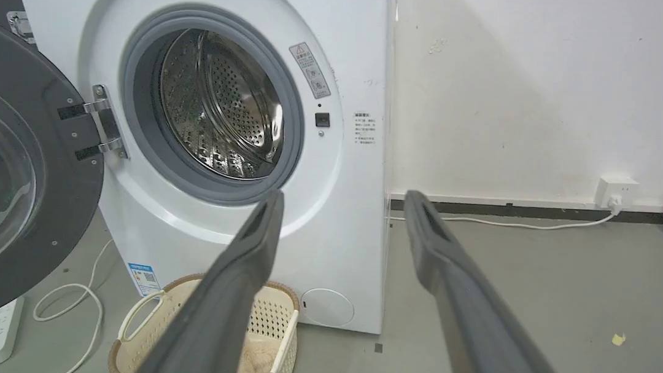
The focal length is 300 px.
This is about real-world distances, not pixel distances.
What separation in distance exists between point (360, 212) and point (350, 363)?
33.8cm

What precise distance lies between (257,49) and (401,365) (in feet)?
2.075

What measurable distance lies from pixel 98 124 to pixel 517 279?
1.004m

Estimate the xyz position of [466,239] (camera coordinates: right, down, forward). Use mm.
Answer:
(420, 166, 931)

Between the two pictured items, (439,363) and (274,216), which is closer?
(274,216)

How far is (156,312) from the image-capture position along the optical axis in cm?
58.8

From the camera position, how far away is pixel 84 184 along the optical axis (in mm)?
529

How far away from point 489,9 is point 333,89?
62.2 cm

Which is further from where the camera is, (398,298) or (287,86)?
(398,298)

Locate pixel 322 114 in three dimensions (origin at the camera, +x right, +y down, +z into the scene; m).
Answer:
(-0.014, -0.110, 0.457)

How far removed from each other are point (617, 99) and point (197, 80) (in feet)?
3.613

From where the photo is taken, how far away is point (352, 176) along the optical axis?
47.2cm

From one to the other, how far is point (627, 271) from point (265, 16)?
1.040 metres

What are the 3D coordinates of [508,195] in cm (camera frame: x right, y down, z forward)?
(58.1, 2.8, 97.7)

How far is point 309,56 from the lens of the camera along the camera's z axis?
0.424m

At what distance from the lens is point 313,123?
0.469m

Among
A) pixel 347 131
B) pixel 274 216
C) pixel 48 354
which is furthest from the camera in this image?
pixel 48 354

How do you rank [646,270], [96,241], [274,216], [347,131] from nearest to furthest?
[274,216] < [347,131] < [646,270] < [96,241]

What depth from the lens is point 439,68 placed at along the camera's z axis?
858mm

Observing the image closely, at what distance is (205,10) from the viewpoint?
0.432 meters

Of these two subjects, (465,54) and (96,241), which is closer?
(465,54)

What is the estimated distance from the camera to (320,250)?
55.6 centimetres

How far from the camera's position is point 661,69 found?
73.4 cm
